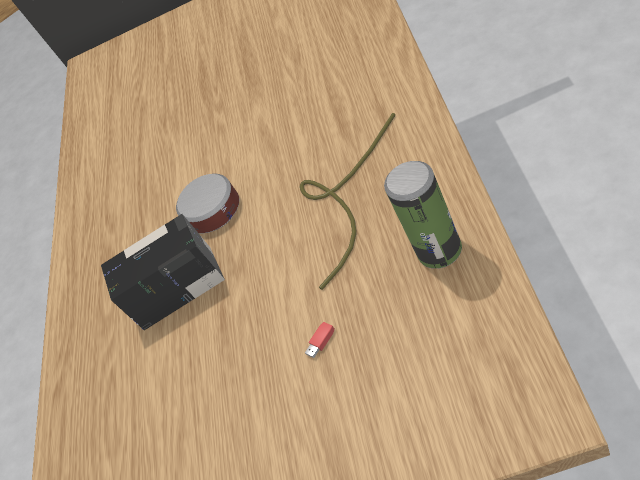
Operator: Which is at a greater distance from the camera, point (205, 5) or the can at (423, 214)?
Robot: Point (205, 5)
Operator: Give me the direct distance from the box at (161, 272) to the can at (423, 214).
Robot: 34.1 cm
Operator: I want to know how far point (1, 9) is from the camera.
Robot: 323.6 cm
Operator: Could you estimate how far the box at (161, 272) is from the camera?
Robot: 92.2 cm
